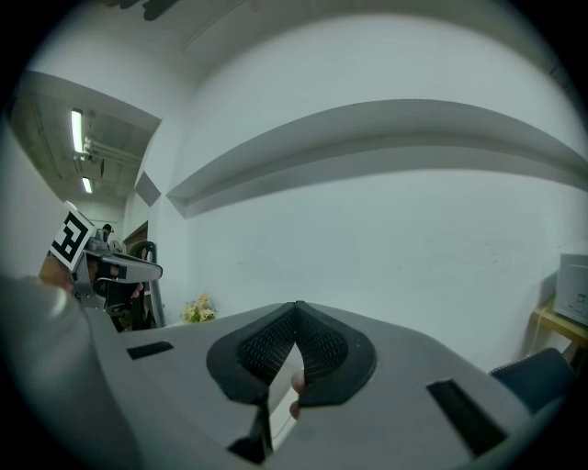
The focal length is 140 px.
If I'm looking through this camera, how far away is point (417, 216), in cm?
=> 34.1
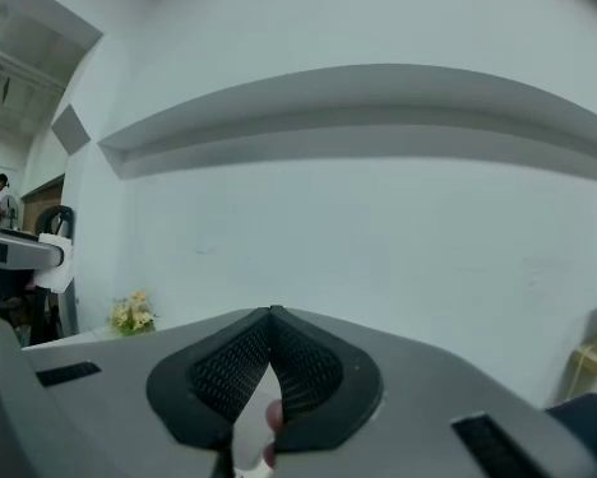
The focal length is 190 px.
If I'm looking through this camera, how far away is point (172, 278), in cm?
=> 59.1
